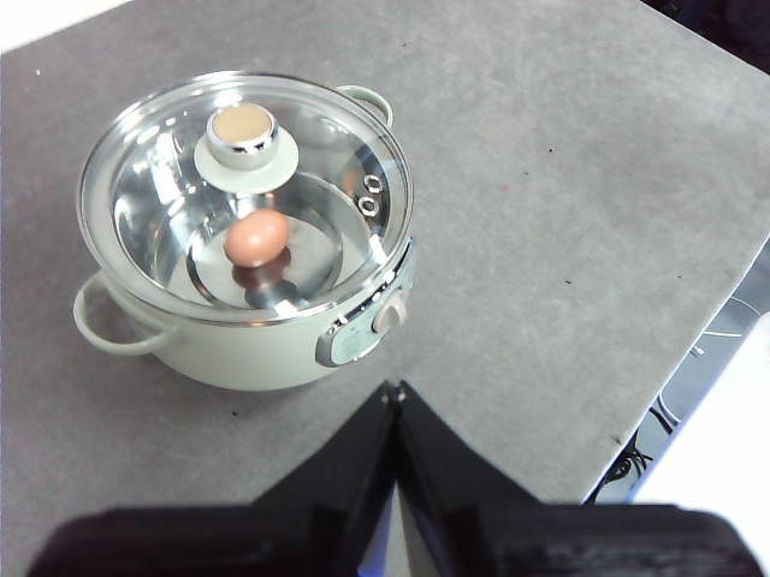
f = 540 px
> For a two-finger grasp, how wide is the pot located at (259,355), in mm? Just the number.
231
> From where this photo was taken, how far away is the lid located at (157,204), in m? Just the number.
0.440
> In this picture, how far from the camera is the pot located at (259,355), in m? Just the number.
0.387
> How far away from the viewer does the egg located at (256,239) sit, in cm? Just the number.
45.6
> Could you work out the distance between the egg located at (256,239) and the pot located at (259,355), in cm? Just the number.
11.3
